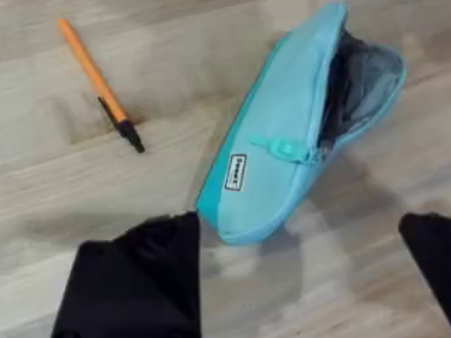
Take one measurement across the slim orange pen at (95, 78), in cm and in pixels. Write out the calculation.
True size: about 14.3 cm
Edges: (60, 20), (140, 152)
Size in the image = sqrt((140 - 60)^2 + (152 - 20)^2) = 154 px
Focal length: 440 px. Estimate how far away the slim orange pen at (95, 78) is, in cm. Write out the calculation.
Distance from the camera = focal length * true size / size in the image = 440 * 14.3 / 154 = 40.9 cm
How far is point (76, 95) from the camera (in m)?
0.409
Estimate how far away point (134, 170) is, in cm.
41.1
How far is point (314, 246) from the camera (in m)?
0.439
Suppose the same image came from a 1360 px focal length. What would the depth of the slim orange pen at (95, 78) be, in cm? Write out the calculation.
Distance from the camera = focal length * true size / size in the image = 1360 * 14.3 / 154 = 126.3 cm
